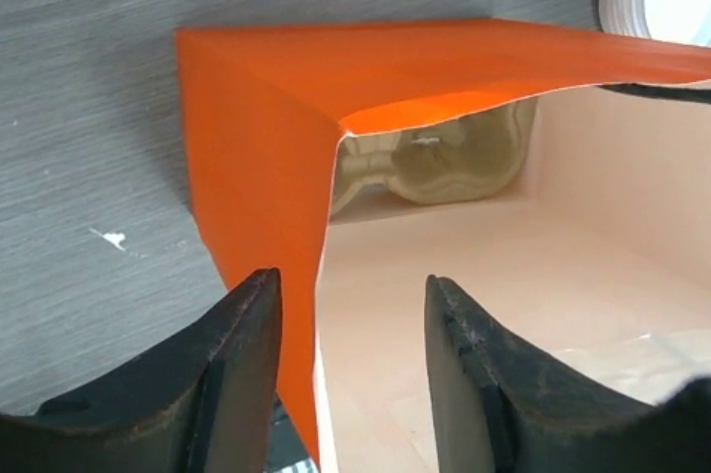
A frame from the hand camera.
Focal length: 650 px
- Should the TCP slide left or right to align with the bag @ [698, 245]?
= right
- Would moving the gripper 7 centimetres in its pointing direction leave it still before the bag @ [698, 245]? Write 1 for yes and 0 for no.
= 1
